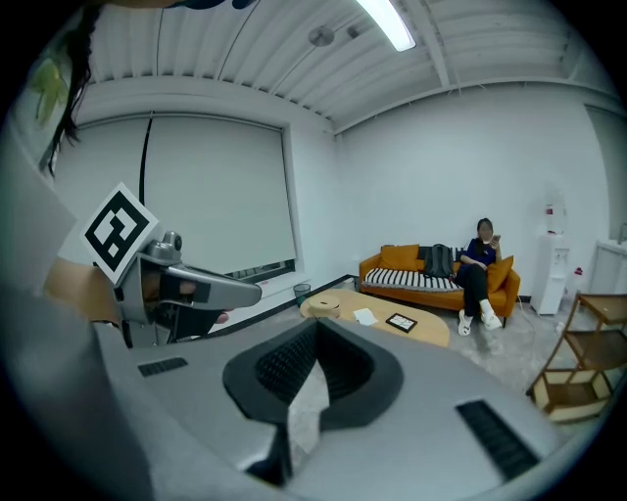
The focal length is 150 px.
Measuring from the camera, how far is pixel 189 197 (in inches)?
46.48

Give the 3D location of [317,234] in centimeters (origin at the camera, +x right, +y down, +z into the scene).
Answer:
(-1.8, -17.7, 211.7)

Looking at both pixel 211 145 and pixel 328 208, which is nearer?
pixel 211 145

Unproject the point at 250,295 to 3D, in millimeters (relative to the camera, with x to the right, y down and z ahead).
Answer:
(-60, 42, 118)

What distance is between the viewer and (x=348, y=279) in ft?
8.332

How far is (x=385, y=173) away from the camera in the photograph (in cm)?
189.2

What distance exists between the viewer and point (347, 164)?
2.322 m

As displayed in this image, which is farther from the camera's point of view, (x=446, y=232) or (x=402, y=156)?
(x=402, y=156)

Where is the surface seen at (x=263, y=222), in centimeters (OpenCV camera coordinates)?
(-69.2, -29.7, 173.9)

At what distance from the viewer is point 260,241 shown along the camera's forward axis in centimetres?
172.3

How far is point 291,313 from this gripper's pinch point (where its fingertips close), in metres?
1.815

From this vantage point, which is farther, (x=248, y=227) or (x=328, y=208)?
(x=328, y=208)

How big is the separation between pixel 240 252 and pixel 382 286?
1.652m

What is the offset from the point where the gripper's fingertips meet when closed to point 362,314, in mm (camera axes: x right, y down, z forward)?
(274, 363, 727)

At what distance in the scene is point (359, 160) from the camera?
7.056ft

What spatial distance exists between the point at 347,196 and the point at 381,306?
1974mm

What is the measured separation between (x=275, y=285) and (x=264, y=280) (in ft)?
0.766

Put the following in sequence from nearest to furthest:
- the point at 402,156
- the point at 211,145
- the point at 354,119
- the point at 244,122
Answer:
the point at 211,145 → the point at 244,122 → the point at 402,156 → the point at 354,119

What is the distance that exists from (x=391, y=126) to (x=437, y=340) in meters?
2.497

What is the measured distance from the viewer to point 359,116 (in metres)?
1.843

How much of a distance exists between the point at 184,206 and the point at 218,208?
361 mm

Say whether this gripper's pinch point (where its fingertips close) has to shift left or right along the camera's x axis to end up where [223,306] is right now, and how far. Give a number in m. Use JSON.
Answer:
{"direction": "left", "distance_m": 0.071}

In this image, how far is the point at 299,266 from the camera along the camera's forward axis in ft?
6.829

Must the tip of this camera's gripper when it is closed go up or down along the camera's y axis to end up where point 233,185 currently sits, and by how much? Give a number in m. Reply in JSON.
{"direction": "up", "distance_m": 0.754}

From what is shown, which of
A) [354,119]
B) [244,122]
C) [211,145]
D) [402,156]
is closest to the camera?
[211,145]

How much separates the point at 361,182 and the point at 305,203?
3.249ft

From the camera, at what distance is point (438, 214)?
1.498 m
